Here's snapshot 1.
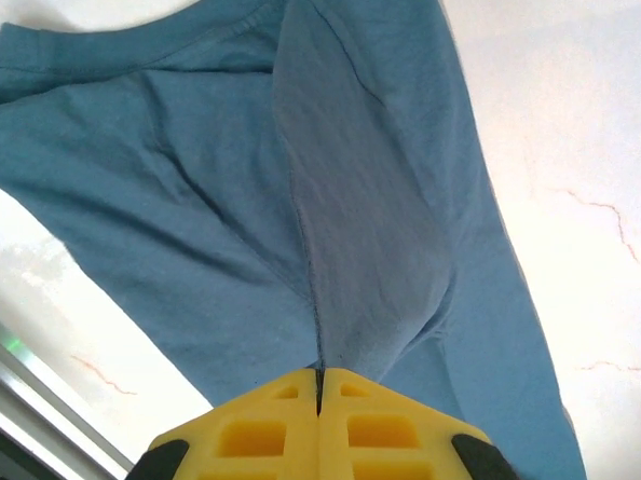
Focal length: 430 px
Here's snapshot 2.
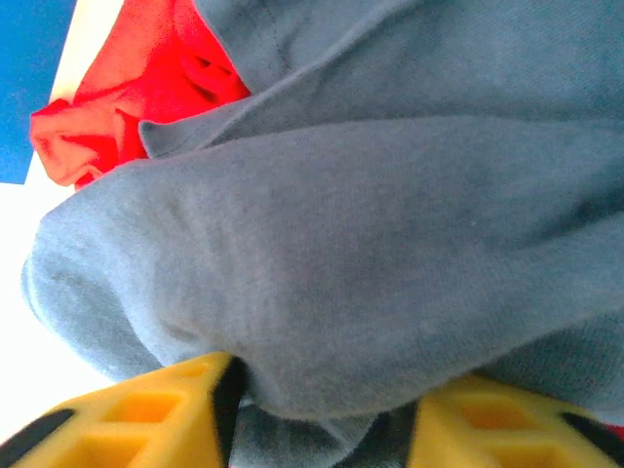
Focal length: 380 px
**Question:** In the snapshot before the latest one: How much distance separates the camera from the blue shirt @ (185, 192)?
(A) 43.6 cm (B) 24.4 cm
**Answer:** (B)

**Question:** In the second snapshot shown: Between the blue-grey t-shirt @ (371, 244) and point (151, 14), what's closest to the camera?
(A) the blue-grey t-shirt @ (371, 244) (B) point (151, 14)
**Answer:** (A)

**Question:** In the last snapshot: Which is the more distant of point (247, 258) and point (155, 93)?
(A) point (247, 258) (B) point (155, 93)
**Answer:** (B)

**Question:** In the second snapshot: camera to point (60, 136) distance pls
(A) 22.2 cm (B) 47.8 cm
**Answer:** (A)

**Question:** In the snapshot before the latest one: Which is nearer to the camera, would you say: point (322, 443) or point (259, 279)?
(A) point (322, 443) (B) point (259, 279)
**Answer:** (A)

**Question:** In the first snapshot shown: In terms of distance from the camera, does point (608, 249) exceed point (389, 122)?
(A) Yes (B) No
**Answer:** (A)

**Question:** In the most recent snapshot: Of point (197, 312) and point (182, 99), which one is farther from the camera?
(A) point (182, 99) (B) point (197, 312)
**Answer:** (A)

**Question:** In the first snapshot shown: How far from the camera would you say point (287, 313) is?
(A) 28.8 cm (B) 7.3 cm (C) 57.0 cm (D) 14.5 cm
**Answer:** (A)

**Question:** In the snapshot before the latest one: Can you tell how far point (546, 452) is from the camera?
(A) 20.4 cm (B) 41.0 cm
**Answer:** (B)

